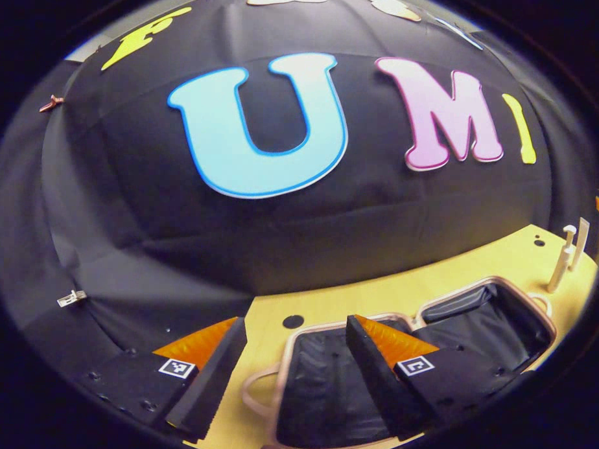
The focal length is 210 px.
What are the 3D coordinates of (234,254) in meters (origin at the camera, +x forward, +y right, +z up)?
(0.448, -0.145, -0.077)

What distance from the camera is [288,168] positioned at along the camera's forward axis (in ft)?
1.139

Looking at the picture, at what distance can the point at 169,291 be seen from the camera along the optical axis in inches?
17.48

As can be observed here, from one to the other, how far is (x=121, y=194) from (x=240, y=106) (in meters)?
0.339

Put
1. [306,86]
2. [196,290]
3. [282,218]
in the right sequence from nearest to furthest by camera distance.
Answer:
[306,86] → [282,218] → [196,290]

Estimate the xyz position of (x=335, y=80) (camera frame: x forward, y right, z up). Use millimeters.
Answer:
(284, 64, 290)

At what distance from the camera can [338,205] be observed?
1.281ft

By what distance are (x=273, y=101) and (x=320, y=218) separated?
260 mm

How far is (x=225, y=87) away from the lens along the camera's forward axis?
0.273 m

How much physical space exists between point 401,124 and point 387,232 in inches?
10.33

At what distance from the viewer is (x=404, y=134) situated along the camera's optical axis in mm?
330

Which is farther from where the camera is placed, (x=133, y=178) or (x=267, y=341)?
(x=267, y=341)

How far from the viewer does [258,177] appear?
1.147 ft

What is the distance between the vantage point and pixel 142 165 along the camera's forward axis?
0.322m

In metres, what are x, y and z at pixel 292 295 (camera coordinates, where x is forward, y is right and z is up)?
(0.569, -0.020, -0.231)

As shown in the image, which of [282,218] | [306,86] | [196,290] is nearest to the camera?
[306,86]

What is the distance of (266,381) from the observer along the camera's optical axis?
278 mm

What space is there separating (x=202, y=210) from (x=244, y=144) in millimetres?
166

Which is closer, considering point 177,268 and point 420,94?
point 420,94

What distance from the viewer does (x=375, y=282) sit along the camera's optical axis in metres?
0.542

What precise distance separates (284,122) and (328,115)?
0.076 meters

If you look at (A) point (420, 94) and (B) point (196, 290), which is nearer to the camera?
(A) point (420, 94)

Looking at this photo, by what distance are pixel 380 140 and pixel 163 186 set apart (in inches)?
16.75
